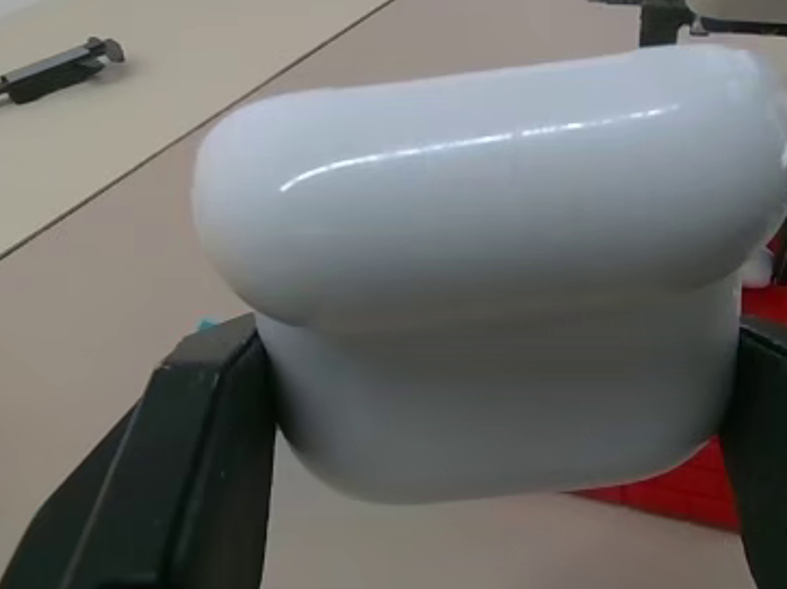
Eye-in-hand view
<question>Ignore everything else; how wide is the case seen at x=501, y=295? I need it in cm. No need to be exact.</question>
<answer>About 4 cm</answer>
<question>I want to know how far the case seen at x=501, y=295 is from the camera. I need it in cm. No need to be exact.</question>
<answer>About 7 cm</answer>
